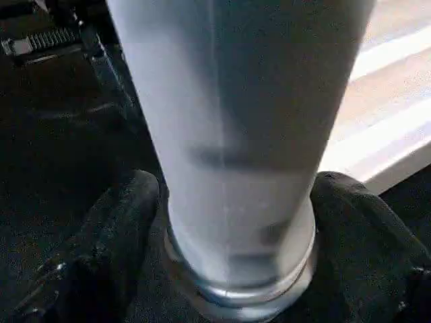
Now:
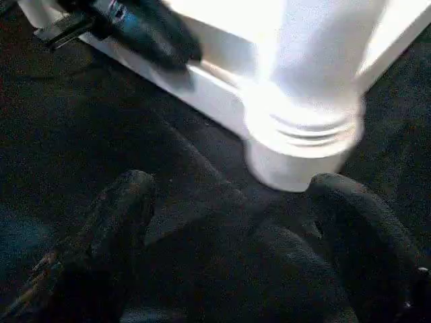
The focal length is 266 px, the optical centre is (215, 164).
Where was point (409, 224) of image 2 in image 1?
out of view
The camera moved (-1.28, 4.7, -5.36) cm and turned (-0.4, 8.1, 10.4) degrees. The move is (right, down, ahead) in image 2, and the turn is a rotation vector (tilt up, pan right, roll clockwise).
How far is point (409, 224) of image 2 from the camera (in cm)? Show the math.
Same point in image 1: out of view, so can't triangulate
Estimated depth ≈ 15.6 cm
